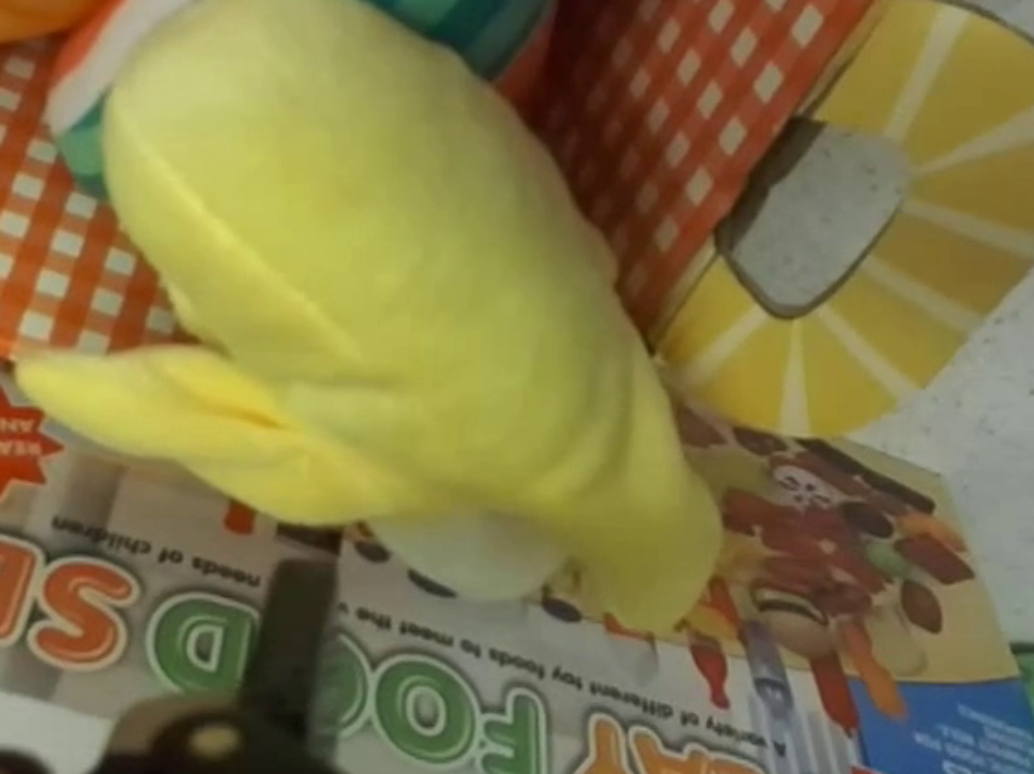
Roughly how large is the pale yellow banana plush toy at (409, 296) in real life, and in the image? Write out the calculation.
Physical size ≈ 9.1 cm
Endpoints: (107, 171), (671, 405)
Size in pixels = √((671 − 107)² + (405 − 171)²) = 611 px
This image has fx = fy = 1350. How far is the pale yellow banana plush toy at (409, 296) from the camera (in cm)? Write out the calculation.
Depth = focal length × physical size / size in pixels = 1350 × 9.1 / 611 = 20.1 cm
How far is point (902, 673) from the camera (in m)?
0.32
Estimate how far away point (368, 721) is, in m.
0.24
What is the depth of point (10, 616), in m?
0.22
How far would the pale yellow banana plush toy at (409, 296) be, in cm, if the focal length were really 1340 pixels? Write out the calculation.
Depth = focal length × physical size / size in pixels = 1340 × 9.1 / 611 = 20.0 cm
